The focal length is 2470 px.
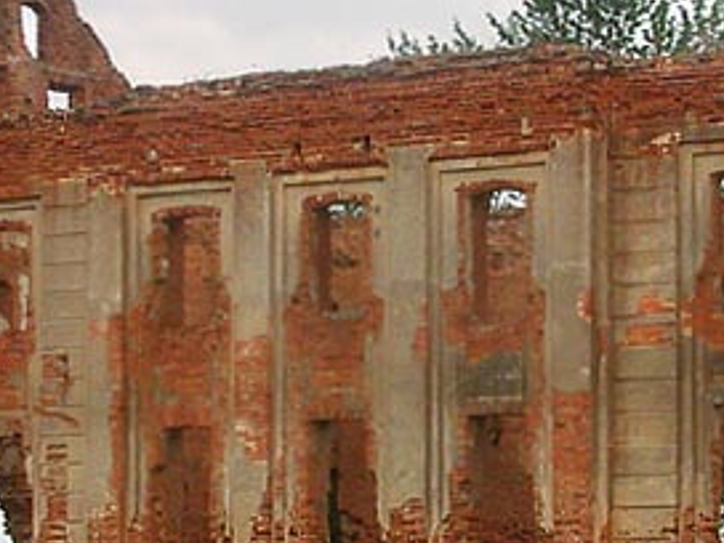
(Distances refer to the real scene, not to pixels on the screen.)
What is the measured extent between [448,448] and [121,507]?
4533 millimetres

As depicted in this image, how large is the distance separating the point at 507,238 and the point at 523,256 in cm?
43

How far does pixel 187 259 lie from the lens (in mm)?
32780

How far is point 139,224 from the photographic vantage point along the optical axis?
31.7 metres

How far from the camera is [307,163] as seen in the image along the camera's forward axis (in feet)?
100

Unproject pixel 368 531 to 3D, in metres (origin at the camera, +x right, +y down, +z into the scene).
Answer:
(0.08, 3.29, 31.21)

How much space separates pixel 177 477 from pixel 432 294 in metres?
4.42

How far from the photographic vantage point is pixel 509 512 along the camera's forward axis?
30522 mm

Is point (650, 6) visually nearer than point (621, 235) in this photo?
No

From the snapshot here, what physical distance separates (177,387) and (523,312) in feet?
15.4

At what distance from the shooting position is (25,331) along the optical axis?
32.3 m

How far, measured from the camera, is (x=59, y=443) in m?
31.5

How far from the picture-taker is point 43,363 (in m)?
31.8

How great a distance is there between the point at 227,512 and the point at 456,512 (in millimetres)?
3084

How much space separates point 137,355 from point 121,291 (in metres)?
0.87

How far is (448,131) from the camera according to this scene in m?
29.8

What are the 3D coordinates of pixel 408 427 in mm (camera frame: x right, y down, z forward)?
(556, 1860, 29443)

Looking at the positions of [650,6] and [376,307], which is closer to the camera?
[376,307]

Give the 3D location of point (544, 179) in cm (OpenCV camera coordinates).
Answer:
(215, -108, 2911)

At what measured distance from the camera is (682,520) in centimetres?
2785
